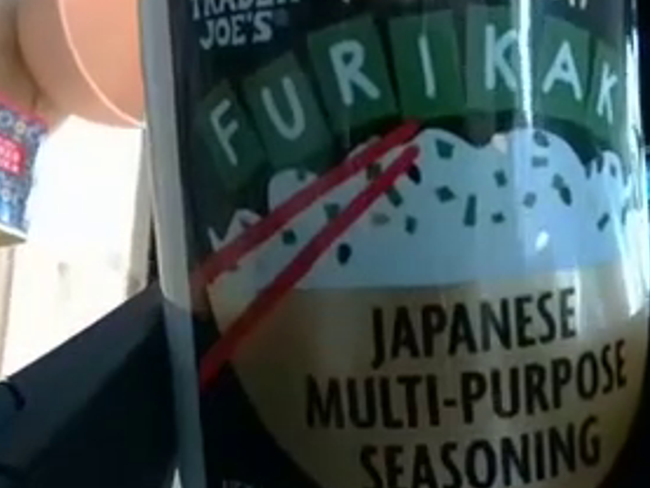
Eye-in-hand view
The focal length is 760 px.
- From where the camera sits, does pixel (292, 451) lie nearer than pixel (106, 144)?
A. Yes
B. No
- A
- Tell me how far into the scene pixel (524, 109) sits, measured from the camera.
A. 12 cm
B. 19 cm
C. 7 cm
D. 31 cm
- C
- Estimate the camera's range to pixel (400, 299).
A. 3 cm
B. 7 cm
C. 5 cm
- B
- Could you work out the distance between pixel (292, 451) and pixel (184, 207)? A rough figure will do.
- 3 cm
